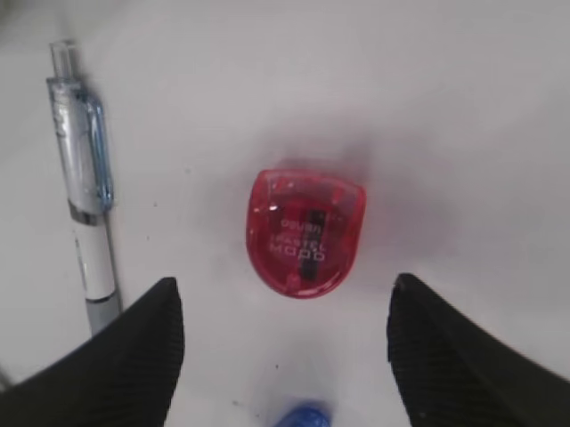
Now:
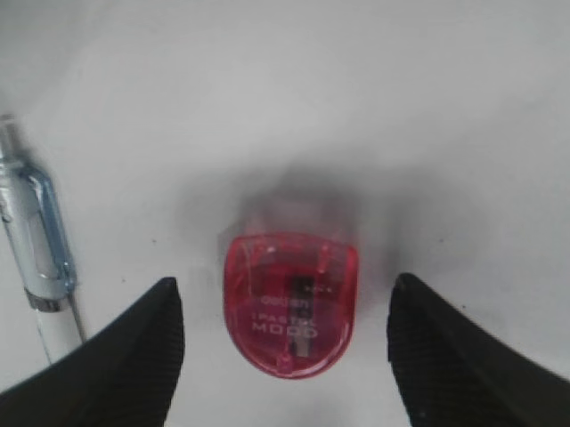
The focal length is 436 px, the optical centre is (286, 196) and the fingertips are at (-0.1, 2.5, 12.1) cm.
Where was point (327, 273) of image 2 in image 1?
[338, 206]
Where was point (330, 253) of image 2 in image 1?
[343, 191]
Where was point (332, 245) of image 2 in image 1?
[345, 184]
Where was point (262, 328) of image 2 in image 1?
[278, 249]
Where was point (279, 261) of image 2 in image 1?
[297, 193]
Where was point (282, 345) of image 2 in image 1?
[293, 266]
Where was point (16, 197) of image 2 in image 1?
[71, 115]
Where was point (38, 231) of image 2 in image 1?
[86, 150]
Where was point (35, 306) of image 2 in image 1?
[74, 217]
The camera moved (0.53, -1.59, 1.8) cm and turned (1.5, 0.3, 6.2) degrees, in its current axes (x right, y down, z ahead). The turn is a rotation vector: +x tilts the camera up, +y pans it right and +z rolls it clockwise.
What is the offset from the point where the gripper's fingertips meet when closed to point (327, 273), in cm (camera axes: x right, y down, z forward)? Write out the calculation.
Match in image 1: (338, 206)
Lens distortion: small
With the camera's turn undone = (338, 206) rotated by (-1.5, -0.3, -6.2) degrees = (337, 212)
Disparity in y = 212 − 273 = -61 px
Pixels from centre = 212 − 196 = 16 px
Depth = (focal length × move down − pixels from centre × move ahead) ÷ disparity = (436 × (-1.59) − 16 × 1.8) ÷ (-61) = (-693.24 − 28.8) ÷ (-61) = -722.04 ÷ (-61) = 11.8 cm
Right of the camera = (x − centre x) × depth ÷ focal length = (327 − 286) × 11.8 ÷ 436 = 1.1 cm
Down from the camera = (y − centre y) × depth ÷ focal length = (273 − 196) × 11.8 ÷ 436 = 2.1 cm
Offset = (right, down, depth) − fingertips = (1.1, 2.1, 11.8) − (-0.1, 2.5, 12.1) = (1.2, -0.4, -0.3) cm
Would closing now pinch that exact spot? yes
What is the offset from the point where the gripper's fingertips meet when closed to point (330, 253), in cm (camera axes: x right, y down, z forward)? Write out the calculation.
Match in image 1: (343, 191)
Lens distortion: small
With the camera's turn undone = (343, 191) rotated by (-1.5, -0.3, -6.2) degrees = (340, 196)
Disparity in y = 196 − 253 = -57 px
Pixels from centre = 196 − 196 = 0 px
Depth = (focal length × move down − pixels from centre × move ahead) ÷ disparity = (436 × (-1.59) − 0 × 1.8) ÷ (-57) = (-693.24 − 0) ÷ (-57) = -693.24 ÷ (-57) = 12.2 cm
Right of the camera = (x − centre x) × depth ÷ focal length = (330 − 286) × 12.2 ÷ 436 = 1.2 cm
Down from the camera = (y − centre y) × depth ÷ focal length = (253 − 196) × 12.2 ÷ 436 = 1.6 cm
Offset = (right, down, depth) − fingertips = (1.2, 1.6, 12.2) − (-0.1, 2.5, 12.1) = (1.3, -0.9, 0.1) cm
Would closing now pinch that exact spot? yes
